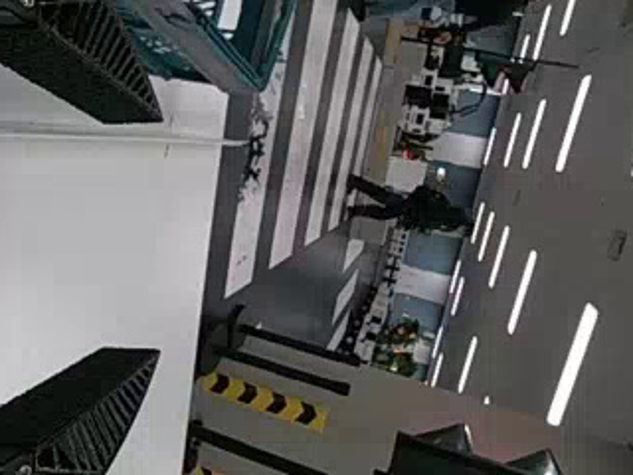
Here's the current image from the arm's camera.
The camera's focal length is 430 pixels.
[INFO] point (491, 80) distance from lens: 19.6 ft
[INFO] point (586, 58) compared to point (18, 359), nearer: Point (18, 359)
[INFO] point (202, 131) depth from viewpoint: 2.0 ft
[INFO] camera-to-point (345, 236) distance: 21.4 ft
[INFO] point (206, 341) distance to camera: 8.3 ft
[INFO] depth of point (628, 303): 10.6 ft
